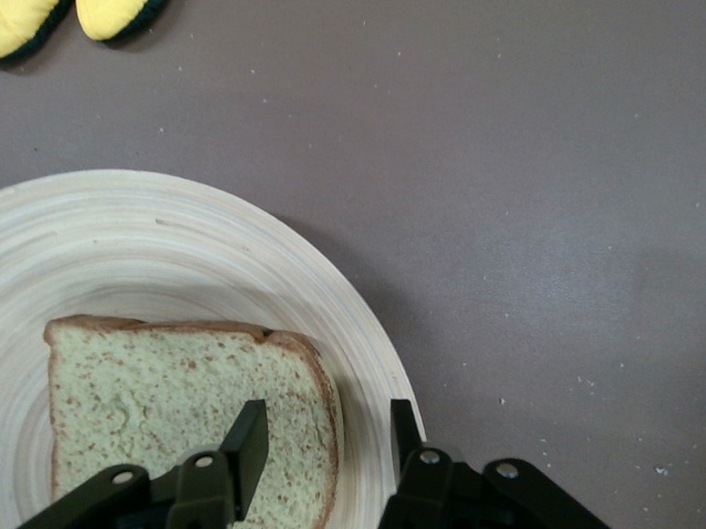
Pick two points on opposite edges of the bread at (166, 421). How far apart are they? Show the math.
Physical span ≈ 14.2 cm
Opposite edges: (50, 416), (342, 429)
Span in the image = √((342 - 50)² + (429 - 416)²) = 292 px
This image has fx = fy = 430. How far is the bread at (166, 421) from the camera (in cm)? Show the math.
Depth = focal length × physical span / span in the image = 430 × 14.2 / 292 = 20.9 cm
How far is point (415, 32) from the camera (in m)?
0.23
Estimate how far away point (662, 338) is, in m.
0.21
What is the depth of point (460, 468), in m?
0.12
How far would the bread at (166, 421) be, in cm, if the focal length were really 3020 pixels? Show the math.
Depth = focal length × physical span / span in the image = 3020 × 14.2 / 292 = 146.9 cm
